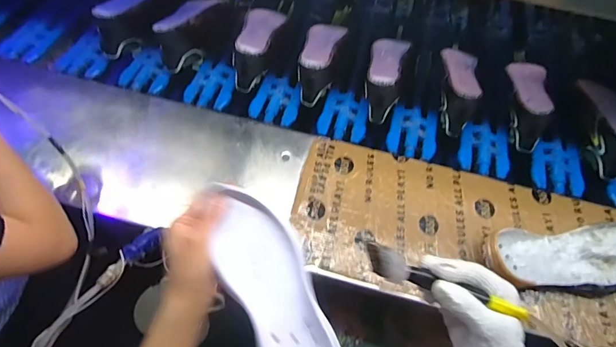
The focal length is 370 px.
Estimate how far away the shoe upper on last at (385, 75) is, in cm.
74.1
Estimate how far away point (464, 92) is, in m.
0.71
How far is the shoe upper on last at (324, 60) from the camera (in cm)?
75.5
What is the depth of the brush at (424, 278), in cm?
37.2
